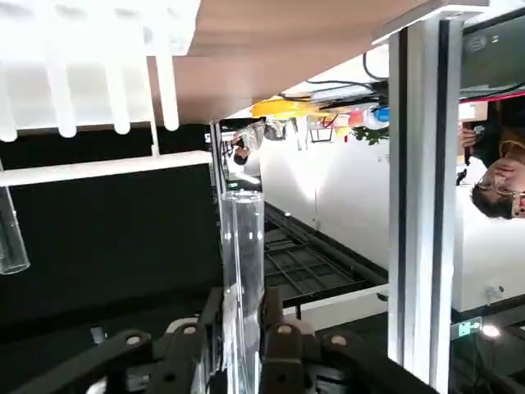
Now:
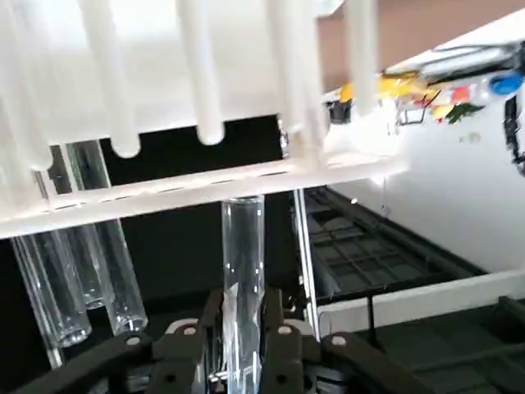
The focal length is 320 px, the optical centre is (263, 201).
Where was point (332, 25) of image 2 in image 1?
[204, 58]
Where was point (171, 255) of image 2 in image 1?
[91, 263]
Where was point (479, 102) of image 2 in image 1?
[370, 126]
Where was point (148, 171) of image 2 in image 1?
hidden
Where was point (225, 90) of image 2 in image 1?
[92, 101]
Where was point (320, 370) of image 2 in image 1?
on the gripper
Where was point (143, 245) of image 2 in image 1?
[60, 252]
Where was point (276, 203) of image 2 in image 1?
[202, 211]
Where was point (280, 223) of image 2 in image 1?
[206, 230]
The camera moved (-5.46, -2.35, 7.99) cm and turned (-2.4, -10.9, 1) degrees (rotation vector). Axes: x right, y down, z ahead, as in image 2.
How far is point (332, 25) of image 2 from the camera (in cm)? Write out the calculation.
In image 1: (204, 58)
Lens distortion: small
Corrected for the turn = (204, 58) rotated by (2.4, 10.9, -1) degrees = (262, 45)
Parallax in x = 262 - 332 = -70 px
Pixels from centre = 262 - 263 = -1 px
Depth = (focal length * move right - pixels from centre * move ahead) / parallax = (320 * (-5.46) - (-1) * 7.99) / (-70) = (-1747.2 - (-7.99)) / (-70) = -1739.21 / (-70) = 24.8 cm
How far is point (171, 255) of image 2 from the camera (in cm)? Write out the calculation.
In image 1: (91, 263)
Lens distortion: small
Corrected for the turn = (91, 263) rotated by (2.4, 10.9, -1) degrees = (165, 247)
Parallax in y = 247 - 255 = -8 px, too small to triangulate
Depth by eye ≈ 137.6 cm
